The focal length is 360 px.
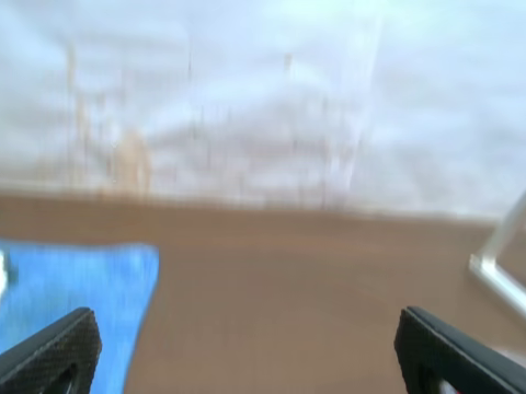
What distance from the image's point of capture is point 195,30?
0.535 m

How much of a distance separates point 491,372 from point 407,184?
2.181 ft

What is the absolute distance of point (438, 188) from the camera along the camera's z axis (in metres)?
0.697

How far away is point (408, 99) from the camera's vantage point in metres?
0.623

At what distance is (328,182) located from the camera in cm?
66.0

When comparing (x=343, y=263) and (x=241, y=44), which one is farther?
(x=241, y=44)

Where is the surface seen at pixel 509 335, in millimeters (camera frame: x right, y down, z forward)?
(277, 157, 418)

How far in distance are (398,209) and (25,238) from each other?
632 millimetres

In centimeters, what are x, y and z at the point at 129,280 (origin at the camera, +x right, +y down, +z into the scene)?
(-15.5, 9.7, 40.1)

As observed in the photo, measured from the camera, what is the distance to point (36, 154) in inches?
22.47

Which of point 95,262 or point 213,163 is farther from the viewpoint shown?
point 213,163

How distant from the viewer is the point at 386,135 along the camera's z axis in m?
0.642

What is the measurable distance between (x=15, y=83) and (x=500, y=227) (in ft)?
2.437

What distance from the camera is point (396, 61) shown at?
59.6cm

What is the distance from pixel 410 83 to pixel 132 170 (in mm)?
496

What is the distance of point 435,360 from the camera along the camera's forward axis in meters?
0.075

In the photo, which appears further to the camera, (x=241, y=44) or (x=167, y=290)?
(x=241, y=44)
